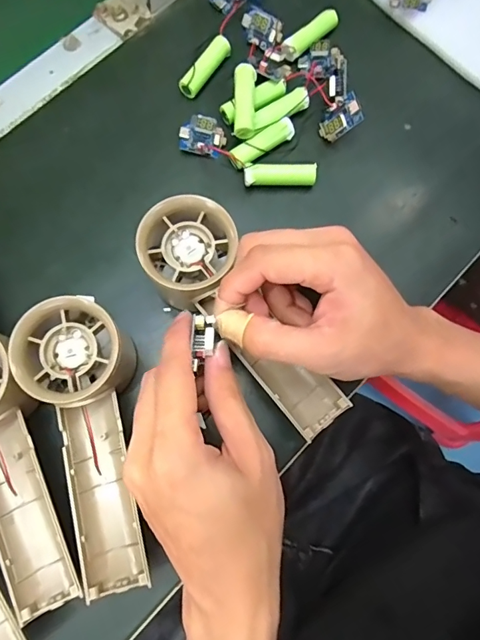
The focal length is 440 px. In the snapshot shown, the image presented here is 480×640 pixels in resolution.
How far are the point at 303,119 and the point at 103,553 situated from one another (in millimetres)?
313

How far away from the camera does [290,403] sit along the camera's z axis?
26.2 centimetres

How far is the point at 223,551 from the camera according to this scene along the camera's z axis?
0.634 feet

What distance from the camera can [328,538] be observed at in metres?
0.425

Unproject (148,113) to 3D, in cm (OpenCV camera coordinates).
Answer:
(-6.9, -15.5, 33.2)

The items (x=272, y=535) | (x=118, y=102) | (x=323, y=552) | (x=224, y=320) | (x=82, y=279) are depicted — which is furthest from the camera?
(x=323, y=552)

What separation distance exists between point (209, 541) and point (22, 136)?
30.5 cm

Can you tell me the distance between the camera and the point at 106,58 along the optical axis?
34.0 cm

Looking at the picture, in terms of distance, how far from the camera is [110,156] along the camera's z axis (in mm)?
324

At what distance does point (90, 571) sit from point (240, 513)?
0.104m

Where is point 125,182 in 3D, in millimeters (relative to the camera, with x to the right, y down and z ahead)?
(-83, -100, 320)

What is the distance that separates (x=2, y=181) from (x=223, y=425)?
24.2cm

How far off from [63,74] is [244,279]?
0.246 m

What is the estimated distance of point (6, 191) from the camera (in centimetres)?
31.5

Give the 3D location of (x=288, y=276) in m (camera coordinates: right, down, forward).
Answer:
(0.024, -0.021, 0.216)

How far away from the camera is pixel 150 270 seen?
0.248 meters

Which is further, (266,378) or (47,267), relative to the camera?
(47,267)

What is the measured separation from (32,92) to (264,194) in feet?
0.630

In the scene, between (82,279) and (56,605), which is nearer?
(56,605)

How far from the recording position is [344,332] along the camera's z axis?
0.725ft

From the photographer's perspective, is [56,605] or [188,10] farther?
[188,10]

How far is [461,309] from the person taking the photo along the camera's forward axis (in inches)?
23.36

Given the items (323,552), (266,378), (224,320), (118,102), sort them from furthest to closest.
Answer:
(323,552), (118,102), (266,378), (224,320)
